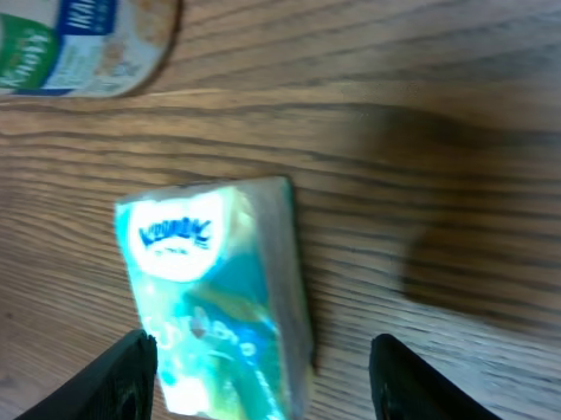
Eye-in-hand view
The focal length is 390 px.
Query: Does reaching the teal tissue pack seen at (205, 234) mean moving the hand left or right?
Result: left
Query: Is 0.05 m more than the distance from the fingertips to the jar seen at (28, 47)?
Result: no
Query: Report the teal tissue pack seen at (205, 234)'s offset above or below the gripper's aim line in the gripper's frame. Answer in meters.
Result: 0.022 m up
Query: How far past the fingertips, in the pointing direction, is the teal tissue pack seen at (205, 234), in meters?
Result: approximately 0.020 m
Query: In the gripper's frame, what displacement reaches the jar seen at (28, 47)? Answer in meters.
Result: 0.057 m left, then 0.069 m up, then 0.026 m forward
